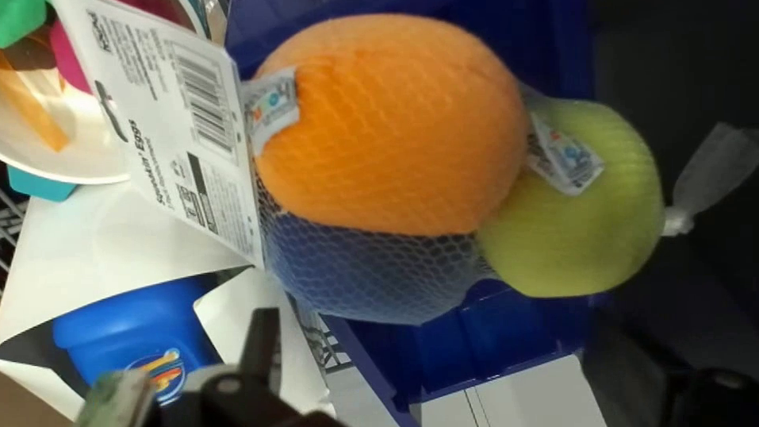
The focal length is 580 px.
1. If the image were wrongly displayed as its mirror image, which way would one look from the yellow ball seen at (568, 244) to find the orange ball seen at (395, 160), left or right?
right
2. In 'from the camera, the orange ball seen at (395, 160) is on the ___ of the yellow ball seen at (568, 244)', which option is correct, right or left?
left
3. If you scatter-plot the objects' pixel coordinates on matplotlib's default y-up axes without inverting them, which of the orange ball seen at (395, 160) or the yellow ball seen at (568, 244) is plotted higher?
the yellow ball
